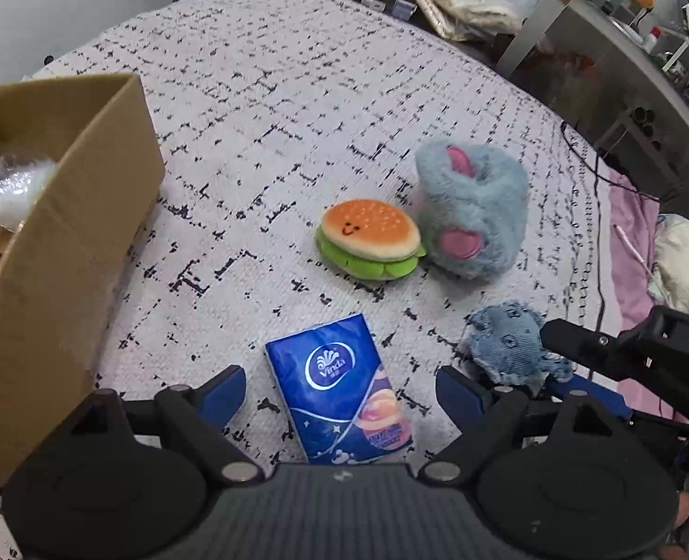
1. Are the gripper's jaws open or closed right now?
The gripper is open, with its two jaws spread apart.
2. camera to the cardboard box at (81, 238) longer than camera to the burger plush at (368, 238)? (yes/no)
no
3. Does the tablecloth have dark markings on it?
Yes, dark broken lines.
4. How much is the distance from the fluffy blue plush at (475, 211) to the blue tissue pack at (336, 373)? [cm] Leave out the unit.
10.8
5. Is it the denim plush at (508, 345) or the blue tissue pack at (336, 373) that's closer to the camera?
blue tissue pack
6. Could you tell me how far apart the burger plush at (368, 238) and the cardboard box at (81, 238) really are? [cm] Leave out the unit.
13.9
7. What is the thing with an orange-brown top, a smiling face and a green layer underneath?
It is a toy hamburger.
